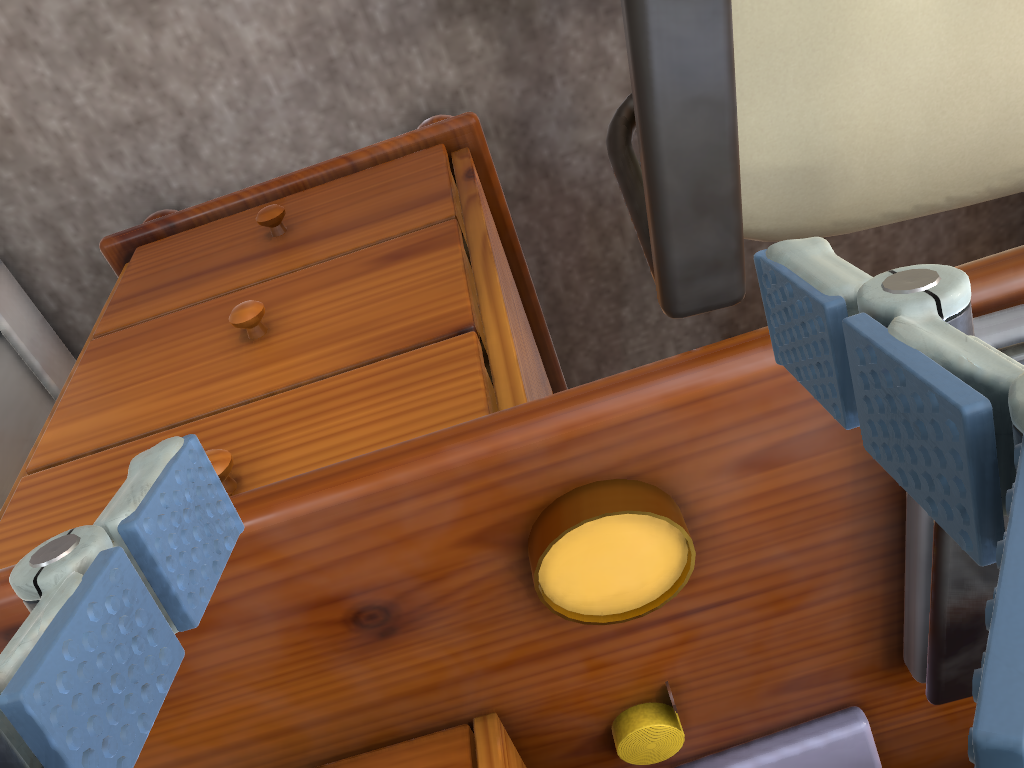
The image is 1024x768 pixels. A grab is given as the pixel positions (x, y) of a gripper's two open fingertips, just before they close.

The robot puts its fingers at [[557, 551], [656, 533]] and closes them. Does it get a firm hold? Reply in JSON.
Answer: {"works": false, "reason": "too_narrow"}

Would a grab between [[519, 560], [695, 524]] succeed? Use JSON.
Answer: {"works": true}

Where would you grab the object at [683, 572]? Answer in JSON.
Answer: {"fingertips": [[521, 567], [694, 519]]}

